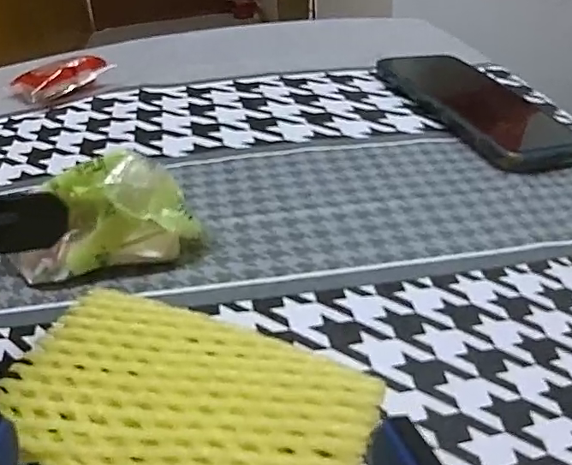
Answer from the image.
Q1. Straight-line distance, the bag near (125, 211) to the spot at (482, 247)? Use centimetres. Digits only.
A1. 15.4

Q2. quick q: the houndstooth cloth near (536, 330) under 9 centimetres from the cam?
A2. No.

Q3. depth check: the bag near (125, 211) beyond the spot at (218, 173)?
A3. No.

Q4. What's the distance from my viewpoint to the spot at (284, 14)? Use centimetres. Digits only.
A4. 272.4

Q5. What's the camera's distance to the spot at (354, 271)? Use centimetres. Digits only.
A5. 21.3

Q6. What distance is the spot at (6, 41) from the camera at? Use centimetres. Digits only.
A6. 181.9

